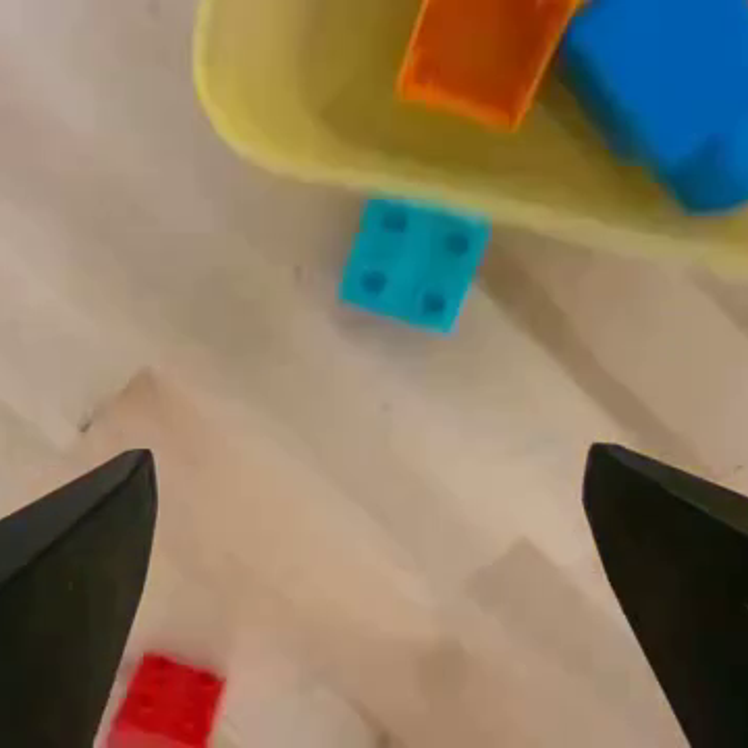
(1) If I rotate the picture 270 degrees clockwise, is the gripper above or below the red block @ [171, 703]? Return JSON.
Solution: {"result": "above"}
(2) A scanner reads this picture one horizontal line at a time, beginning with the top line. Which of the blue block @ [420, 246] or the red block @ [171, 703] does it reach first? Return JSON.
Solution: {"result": "the blue block"}
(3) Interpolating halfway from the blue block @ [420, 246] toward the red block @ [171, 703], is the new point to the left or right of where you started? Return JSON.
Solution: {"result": "left"}
